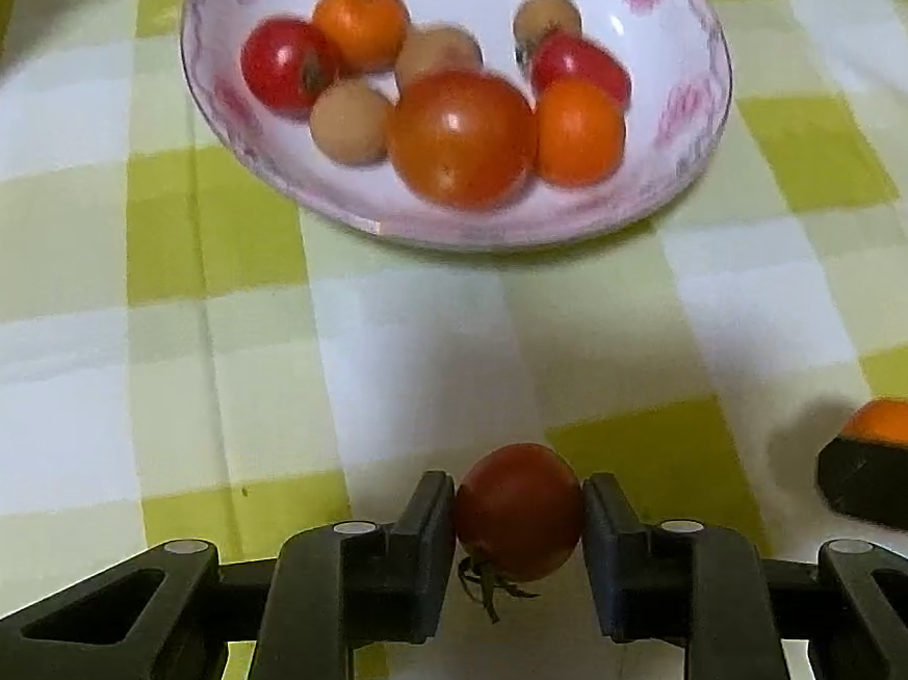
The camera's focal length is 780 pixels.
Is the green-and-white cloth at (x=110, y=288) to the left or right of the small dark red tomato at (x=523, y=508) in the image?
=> Left
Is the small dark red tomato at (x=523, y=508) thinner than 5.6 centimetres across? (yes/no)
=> Yes
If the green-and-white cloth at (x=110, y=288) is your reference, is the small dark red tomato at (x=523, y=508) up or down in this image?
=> Down
